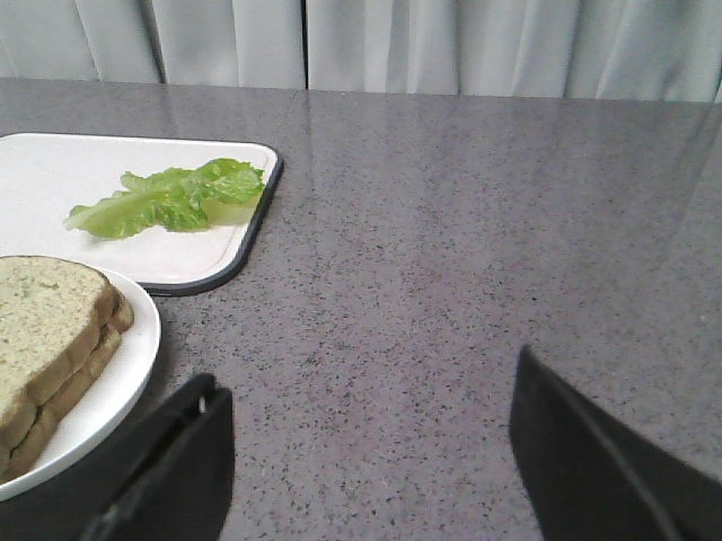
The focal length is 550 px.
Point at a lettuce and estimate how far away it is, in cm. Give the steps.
Location: (172, 197)
Endpoints: (68, 216), (264, 185)
Span in the image = sqrt((264 - 68)^2 + (216 - 185)^2) = 198 px
Actual span ≈ 15.5 cm
Depth = focal length * actual span / span in the image = 550 * 15.5 / 198 = 43.1 cm
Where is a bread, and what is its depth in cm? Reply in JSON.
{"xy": [63, 316], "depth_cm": 32.4}
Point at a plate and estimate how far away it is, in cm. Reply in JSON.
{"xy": [114, 393], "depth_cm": 32.2}
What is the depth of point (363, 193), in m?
0.529
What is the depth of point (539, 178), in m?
0.558
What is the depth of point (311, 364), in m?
0.351
